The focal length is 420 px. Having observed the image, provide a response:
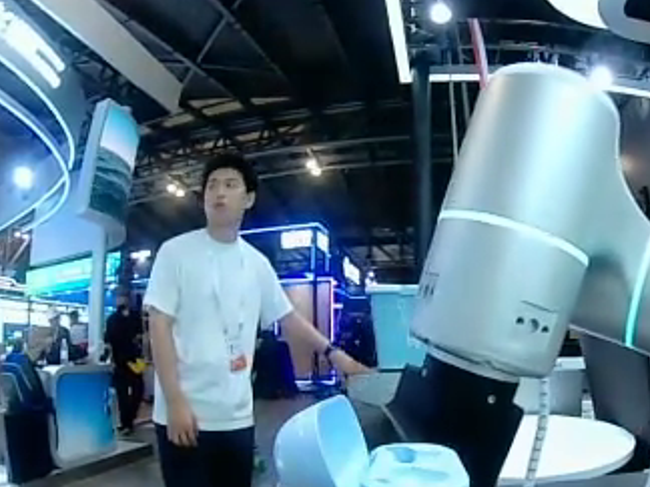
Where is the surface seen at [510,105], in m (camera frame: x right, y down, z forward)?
(0.100, -0.085, 0.219)

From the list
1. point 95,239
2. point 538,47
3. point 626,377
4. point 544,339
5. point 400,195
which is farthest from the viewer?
point 400,195

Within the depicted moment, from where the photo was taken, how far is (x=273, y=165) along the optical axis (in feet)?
20.78

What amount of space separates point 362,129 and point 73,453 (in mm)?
5129

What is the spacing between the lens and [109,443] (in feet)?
8.80

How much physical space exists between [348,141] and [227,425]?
506.8 cm

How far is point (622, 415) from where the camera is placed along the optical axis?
0.87 metres

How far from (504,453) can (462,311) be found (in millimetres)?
98

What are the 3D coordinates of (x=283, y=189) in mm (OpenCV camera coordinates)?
(-642, -840, 6470)

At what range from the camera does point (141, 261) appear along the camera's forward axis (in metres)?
6.01

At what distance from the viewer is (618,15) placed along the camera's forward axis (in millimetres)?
1908

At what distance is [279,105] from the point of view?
5.91 metres

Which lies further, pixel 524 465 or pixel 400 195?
pixel 400 195

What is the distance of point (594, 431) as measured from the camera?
871mm

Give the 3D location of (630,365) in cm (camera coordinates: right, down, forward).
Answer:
(75.9, 27.6, 82.0)

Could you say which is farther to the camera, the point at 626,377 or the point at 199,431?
the point at 199,431

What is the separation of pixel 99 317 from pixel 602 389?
3.53 metres

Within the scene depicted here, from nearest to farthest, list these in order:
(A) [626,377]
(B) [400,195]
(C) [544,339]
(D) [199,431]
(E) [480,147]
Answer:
(C) [544,339] → (E) [480,147] → (A) [626,377] → (D) [199,431] → (B) [400,195]

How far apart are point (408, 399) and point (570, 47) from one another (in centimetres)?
372.8

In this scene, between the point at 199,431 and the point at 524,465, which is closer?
the point at 524,465

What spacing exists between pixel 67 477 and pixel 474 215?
3.06 m

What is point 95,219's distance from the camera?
306.5 cm

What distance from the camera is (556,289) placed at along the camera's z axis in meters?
0.20
